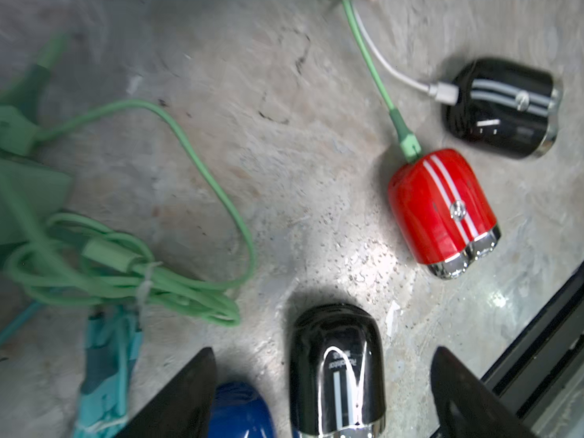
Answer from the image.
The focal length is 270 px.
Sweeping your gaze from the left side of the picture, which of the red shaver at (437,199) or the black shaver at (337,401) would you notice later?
the red shaver

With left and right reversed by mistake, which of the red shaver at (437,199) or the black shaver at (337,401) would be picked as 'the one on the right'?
the black shaver

